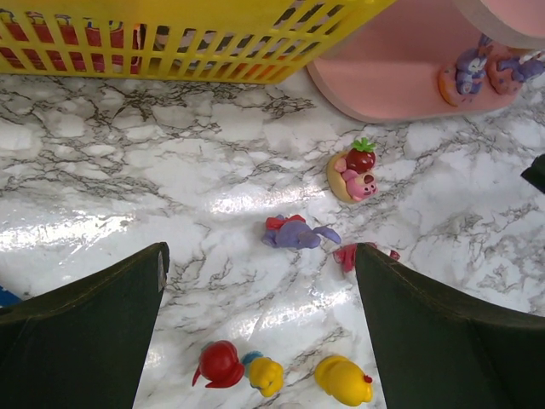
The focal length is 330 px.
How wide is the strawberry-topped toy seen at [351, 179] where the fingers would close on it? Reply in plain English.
Width-wise, the strawberry-topped toy seen at [351, 179] comes in at 4.9 centimeters.

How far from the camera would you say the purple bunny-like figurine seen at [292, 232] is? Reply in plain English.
The camera sees the purple bunny-like figurine seen at [292, 232] at a depth of 31.3 centimeters.

